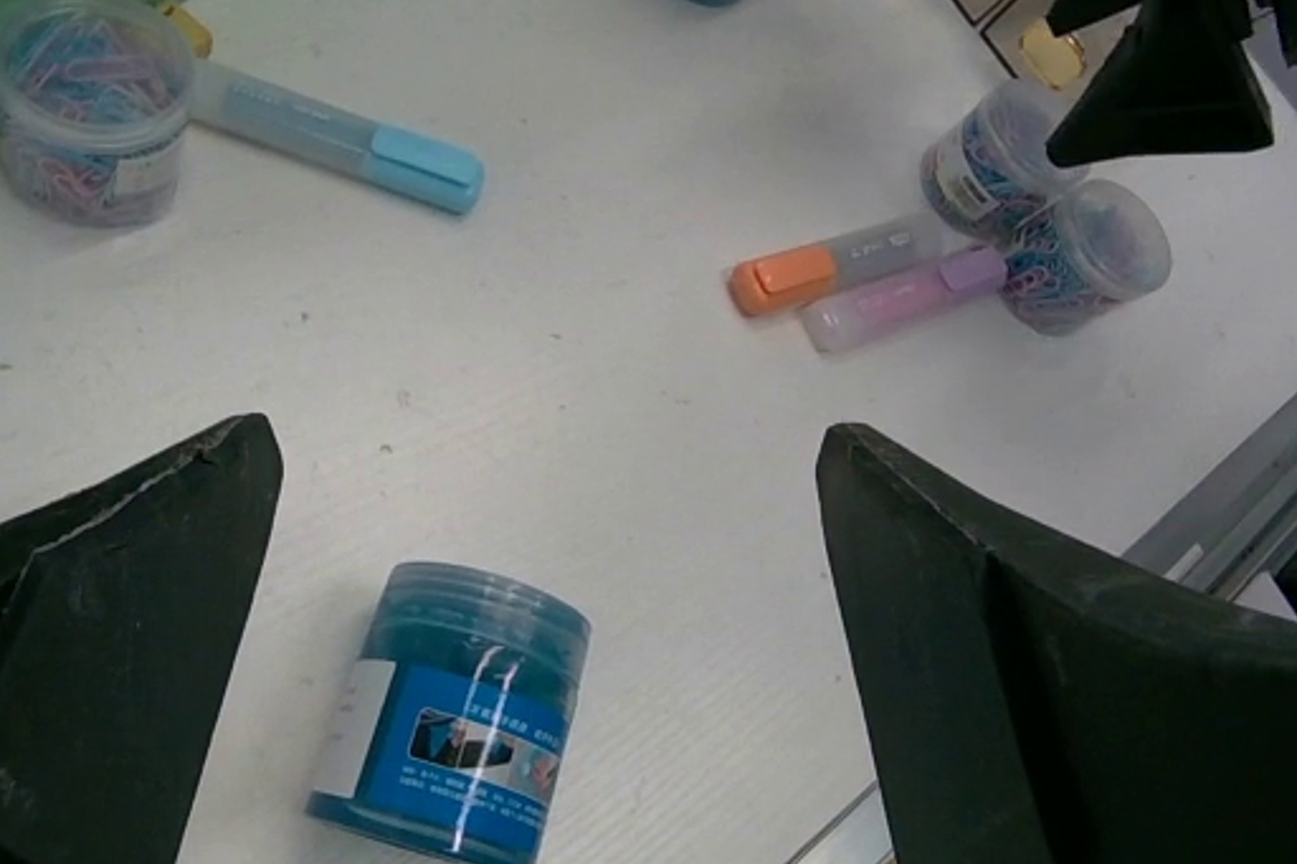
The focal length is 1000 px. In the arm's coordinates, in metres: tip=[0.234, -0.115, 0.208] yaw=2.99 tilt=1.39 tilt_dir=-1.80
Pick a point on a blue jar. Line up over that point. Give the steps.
Blue jar: at (454, 713)
Going straight down, the gripper lands at: (337, 658)
Gap right in the picture: about 0.023 m
Gap up in the picture: about -0.022 m
Picture right, in the arm's axes = (cos(yaw), sin(yaw)) = (cos(2.99), sin(2.99)) = (-0.989, 0.151)
Picture up, in the arm's axes = (-sin(yaw), cos(yaw)) = (-0.151, -0.989)
Move = gap right * picture right + gap up * picture up = 0.023 * (-0.989, 0.151) + (-0.022) * (-0.151, -0.989) = (-0.019, 0.025) m
Goal = tip + move = (0.234, -0.115) + (-0.019, 0.025) = (0.215, -0.090) m
Length of the move = sqrt((-0.019)^2 + 0.025^2) = 0.031 m
Lined up before the move (within 0.02 m)? 0.031 >= 0.02, so no
